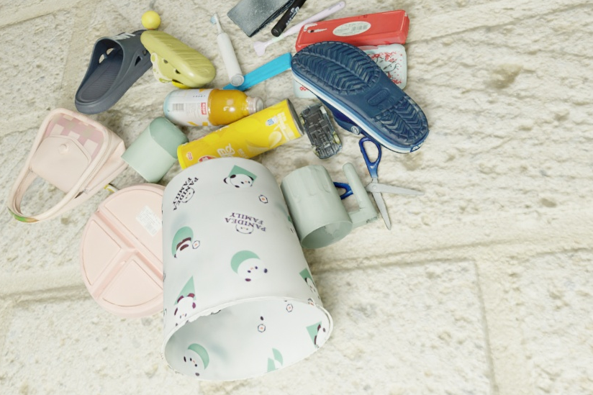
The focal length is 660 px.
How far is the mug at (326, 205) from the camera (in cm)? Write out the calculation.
Opposite edges: (290, 214), (364, 186)
Physical size across the line of sight ≈ 12.1 cm
Size in pixels = √((364 − 290)² + (214 − 186)²) = 79 px
Depth = focal length × physical size ÷ size in pixels = 660 × 12.1 ÷ 79 = 101.1 cm
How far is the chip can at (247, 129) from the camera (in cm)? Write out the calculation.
Opposite edges: (180, 167), (297, 115)
Physical size across the line of sight ≈ 22.2 cm
Size in pixels = √((297 − 180)² + (167 − 115)²) = 128 px
Depth = focal length × physical size ÷ size in pixels = 660 × 22.2 ÷ 128 = 114.5 cm
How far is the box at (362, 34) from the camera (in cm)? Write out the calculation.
Opposite edges: (294, 46), (408, 32)
Physical size across the line of sight ≈ 19.9 cm
Size in pixels = √((408 − 294)² + (46 − 32)²) = 115 px
Depth = focal length × physical size ÷ size in pixels = 660 × 19.9 ÷ 115 = 114.2 cm
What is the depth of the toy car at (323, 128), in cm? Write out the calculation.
Opposite edges: (308, 107), (333, 156)
Physical size across the line of sight ≈ 9.1 cm
Size in pixels = √((333 − 308)² + (156 − 107)²) = 55 px
Depth = focal length × physical size ÷ size in pixels = 660 × 9.1 ÷ 55 = 109.2 cm
